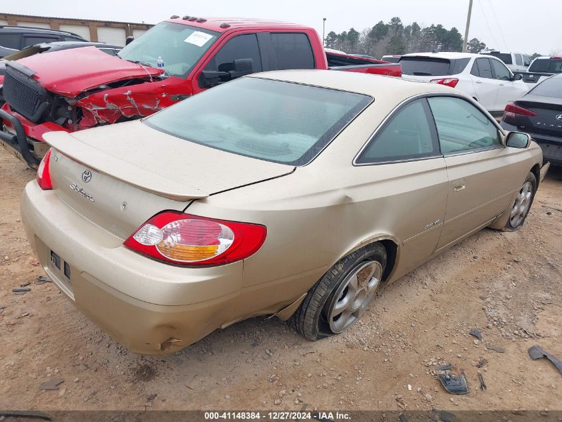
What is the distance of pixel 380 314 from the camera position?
3118mm

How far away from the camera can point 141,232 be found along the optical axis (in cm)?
193

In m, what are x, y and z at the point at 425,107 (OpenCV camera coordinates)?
(1.01, -0.72, 3.04)

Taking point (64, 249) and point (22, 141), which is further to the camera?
point (22, 141)

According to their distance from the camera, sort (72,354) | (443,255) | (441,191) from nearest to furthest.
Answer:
(72,354)
(441,191)
(443,255)

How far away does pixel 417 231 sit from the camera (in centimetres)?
293

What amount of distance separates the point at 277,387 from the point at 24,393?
1.31 meters

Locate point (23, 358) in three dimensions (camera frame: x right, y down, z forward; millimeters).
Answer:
(-1452, 831, 2458)

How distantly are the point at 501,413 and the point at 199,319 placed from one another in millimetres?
1725

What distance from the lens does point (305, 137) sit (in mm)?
2518

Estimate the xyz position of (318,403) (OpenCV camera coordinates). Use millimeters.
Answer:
(199, 1017, 2311)

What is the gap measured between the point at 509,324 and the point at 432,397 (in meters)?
1.08

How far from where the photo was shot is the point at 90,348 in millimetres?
2564

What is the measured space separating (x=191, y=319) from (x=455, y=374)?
167 centimetres

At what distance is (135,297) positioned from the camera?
1828 mm

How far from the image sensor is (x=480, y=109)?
368cm

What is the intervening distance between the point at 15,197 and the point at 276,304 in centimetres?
376

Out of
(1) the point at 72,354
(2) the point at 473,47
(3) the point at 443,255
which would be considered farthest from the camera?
(2) the point at 473,47

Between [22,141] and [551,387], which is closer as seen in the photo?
[551,387]

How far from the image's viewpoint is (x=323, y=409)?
227 centimetres

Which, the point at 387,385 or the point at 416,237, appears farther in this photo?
the point at 416,237

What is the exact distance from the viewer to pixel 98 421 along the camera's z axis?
2109mm

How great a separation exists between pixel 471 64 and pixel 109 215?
951 cm
